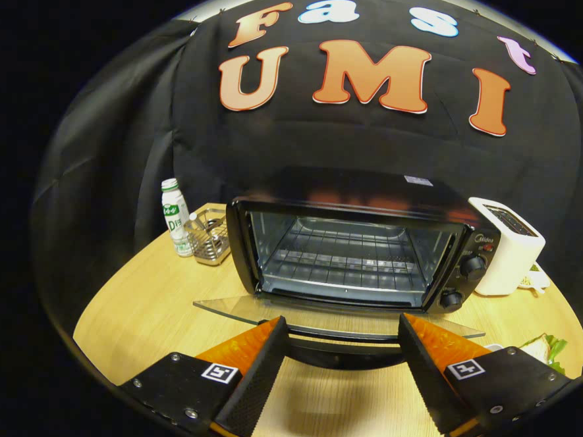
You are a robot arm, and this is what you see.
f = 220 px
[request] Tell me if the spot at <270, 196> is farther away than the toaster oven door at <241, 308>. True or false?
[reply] False
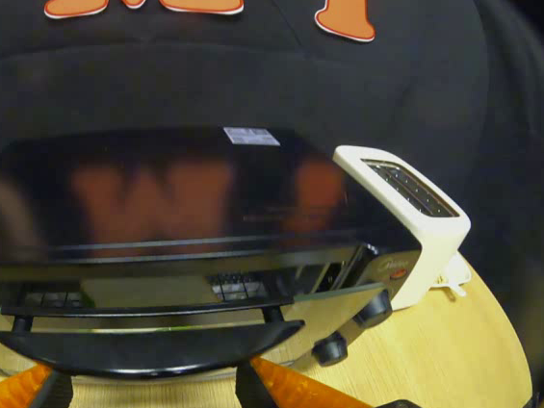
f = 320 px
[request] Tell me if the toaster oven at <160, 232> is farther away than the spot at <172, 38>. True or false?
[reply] False
